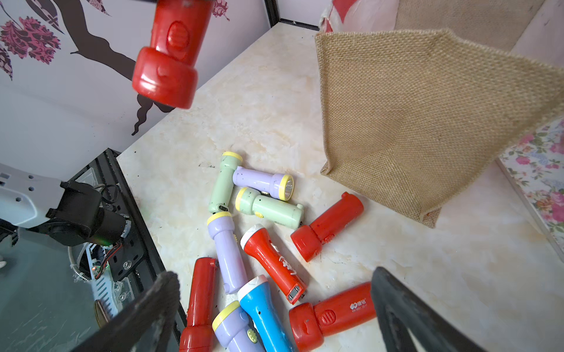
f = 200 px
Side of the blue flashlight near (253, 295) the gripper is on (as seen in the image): right
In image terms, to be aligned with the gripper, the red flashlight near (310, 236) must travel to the left.
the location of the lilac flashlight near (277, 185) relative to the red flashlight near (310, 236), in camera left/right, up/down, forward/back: 49 millimeters left, 68 millimeters up and 54 millimeters forward
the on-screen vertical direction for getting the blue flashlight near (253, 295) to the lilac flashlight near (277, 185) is up
